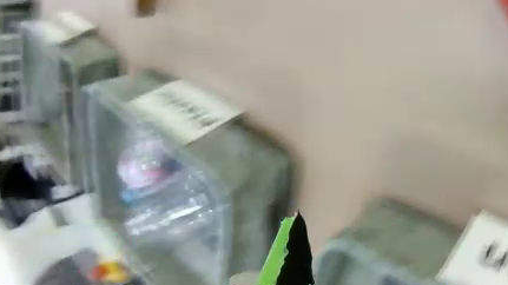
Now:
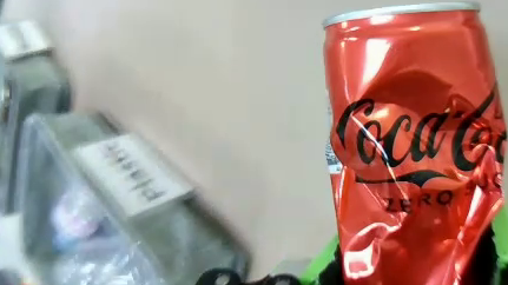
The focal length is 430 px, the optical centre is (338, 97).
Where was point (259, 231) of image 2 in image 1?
[303, 134]
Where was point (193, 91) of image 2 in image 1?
[228, 28]
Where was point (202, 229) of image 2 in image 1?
[252, 140]
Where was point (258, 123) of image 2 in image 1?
[286, 40]
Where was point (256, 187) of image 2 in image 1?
[293, 96]
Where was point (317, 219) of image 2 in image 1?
[348, 111]
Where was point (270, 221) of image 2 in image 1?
[310, 124]
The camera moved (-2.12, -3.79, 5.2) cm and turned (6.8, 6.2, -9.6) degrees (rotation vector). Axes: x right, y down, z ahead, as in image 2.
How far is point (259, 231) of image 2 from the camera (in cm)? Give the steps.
Match in image 1: (303, 134)
Lens distortion: too large to triangulate
Estimated depth ≈ 34.2 cm
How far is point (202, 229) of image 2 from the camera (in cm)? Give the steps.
Match in image 1: (252, 140)
Lens distortion: too large to triangulate
Estimated depth ≈ 34.2 cm
